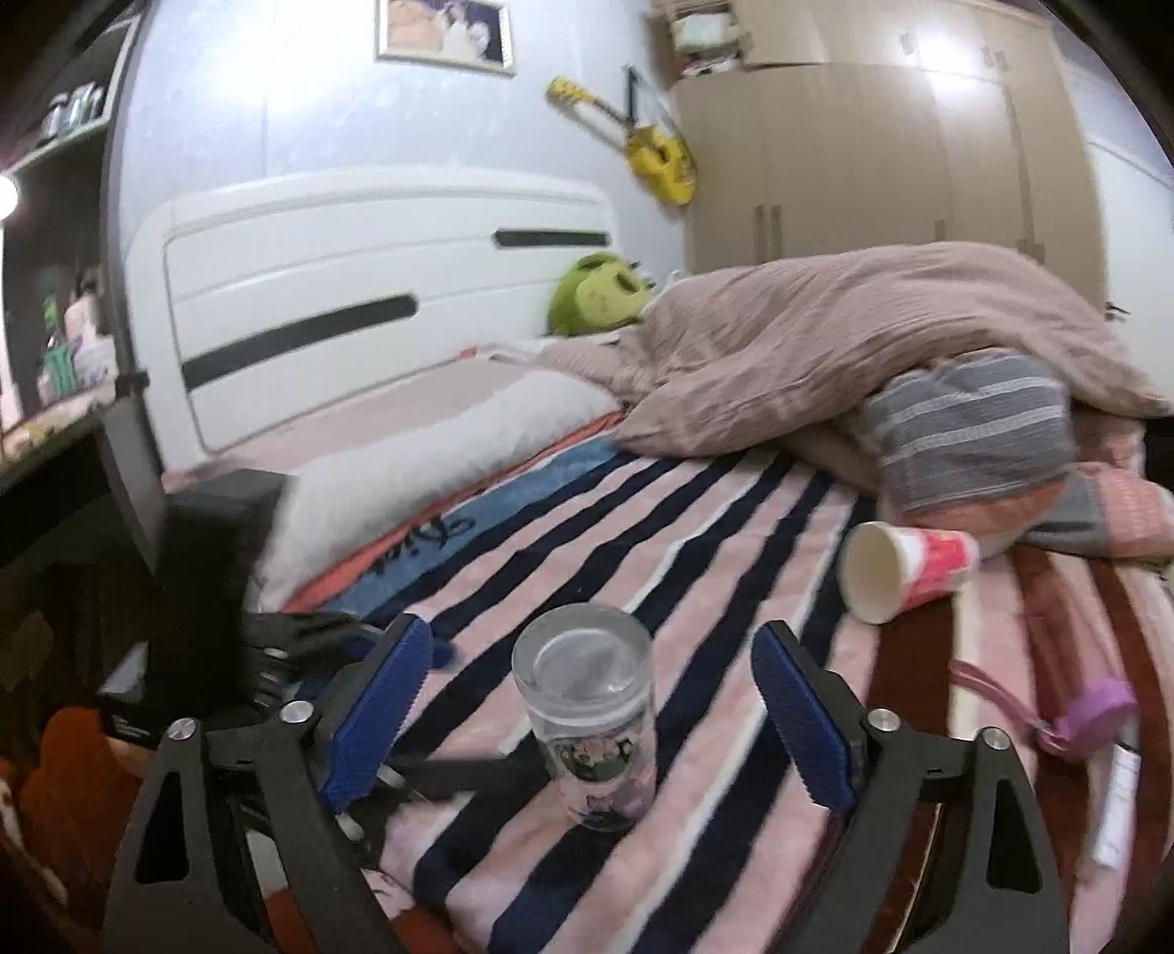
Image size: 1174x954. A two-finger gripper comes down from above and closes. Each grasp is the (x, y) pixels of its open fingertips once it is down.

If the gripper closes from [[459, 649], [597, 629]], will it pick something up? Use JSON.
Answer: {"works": false, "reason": "slips"}

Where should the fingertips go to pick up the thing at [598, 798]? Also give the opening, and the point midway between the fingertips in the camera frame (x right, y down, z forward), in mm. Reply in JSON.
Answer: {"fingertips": [[497, 705], [674, 685]], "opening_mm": 80, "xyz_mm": [0, 88, 186]}

